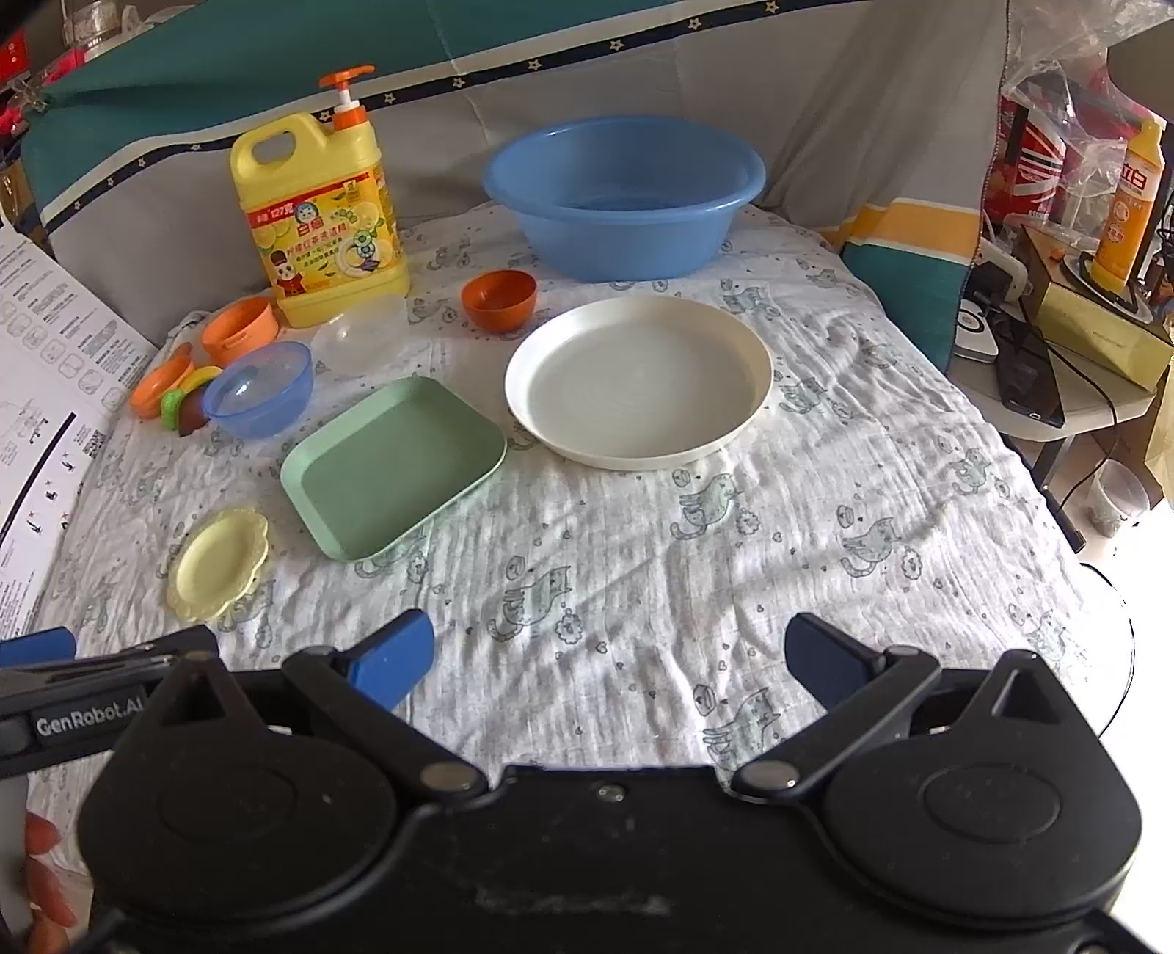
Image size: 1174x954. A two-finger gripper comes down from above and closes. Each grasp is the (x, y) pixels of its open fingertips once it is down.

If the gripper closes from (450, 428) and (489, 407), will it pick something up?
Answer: Yes

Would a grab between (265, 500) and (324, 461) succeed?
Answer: Yes

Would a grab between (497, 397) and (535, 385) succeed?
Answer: Yes

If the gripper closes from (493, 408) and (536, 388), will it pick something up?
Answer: Yes

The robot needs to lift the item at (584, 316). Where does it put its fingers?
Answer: [[500, 374], [550, 368]]

